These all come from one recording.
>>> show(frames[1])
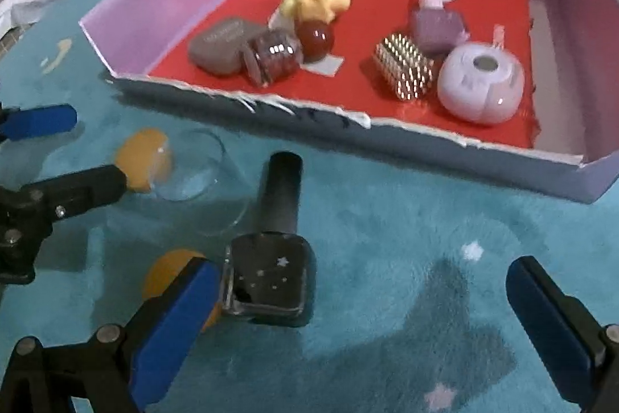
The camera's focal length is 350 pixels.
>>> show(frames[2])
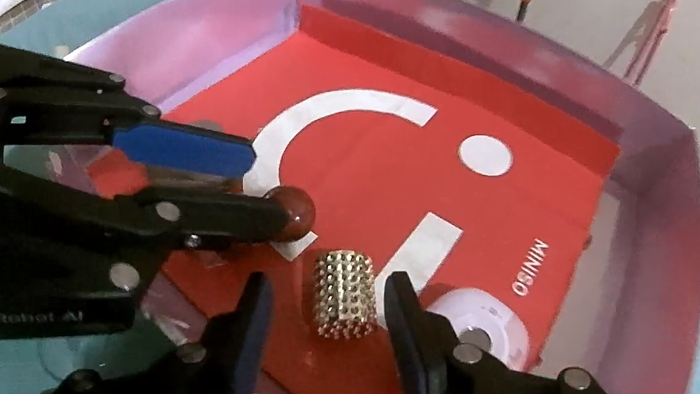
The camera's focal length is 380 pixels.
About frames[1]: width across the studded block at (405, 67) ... 25 mm
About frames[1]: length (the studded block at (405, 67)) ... 39 mm
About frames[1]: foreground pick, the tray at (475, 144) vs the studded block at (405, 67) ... the tray
